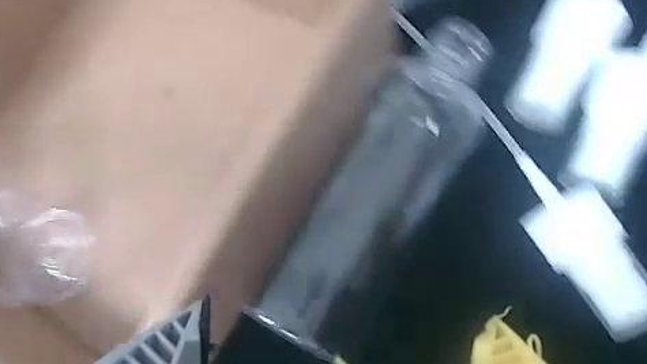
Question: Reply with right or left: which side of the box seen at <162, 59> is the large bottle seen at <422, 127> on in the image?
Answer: Right

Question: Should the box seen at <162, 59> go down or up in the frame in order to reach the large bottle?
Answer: Down

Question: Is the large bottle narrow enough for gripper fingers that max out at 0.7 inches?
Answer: No

